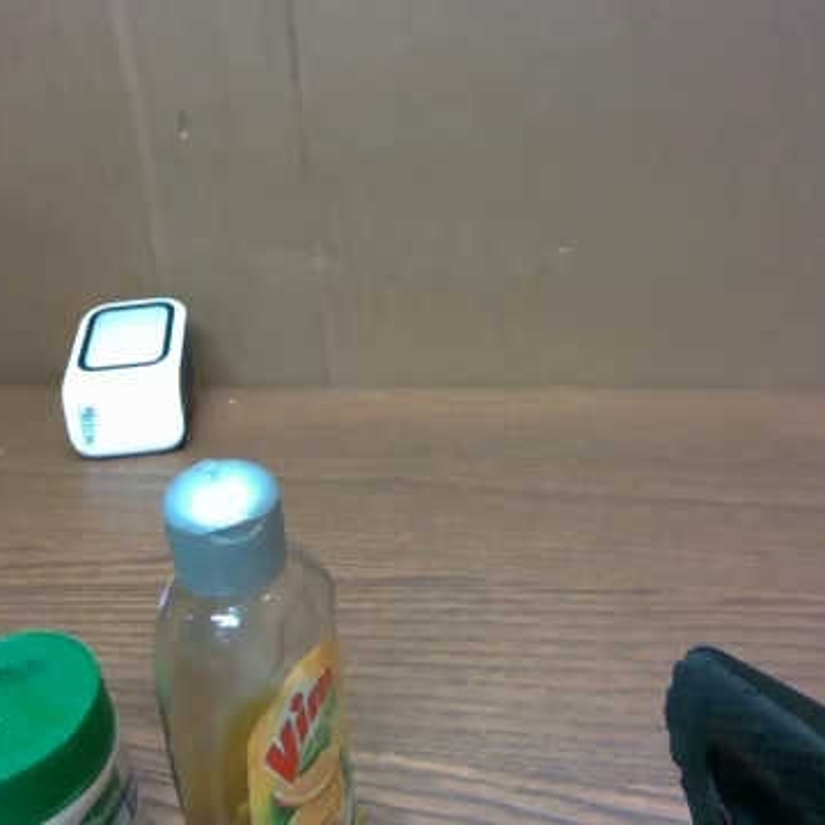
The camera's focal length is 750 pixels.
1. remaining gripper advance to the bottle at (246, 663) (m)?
Looks like 0.076 m.
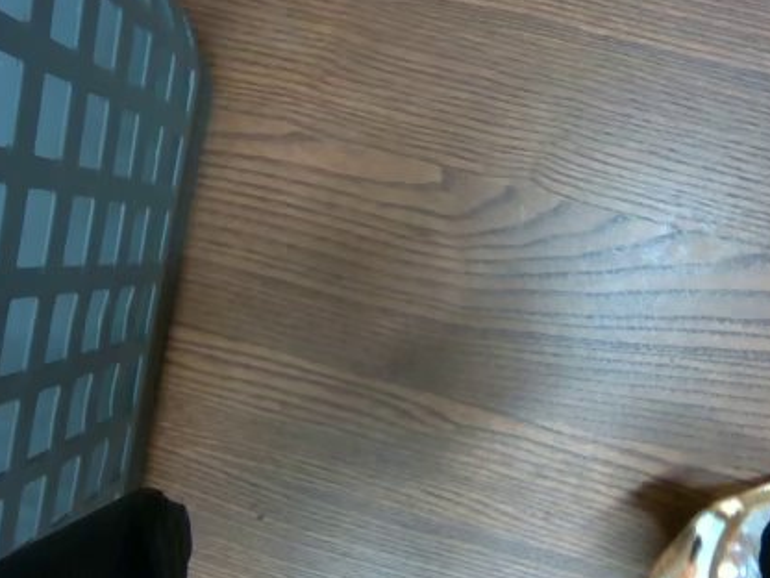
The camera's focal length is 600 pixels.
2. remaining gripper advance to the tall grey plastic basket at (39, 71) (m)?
Looks like 0.132 m.
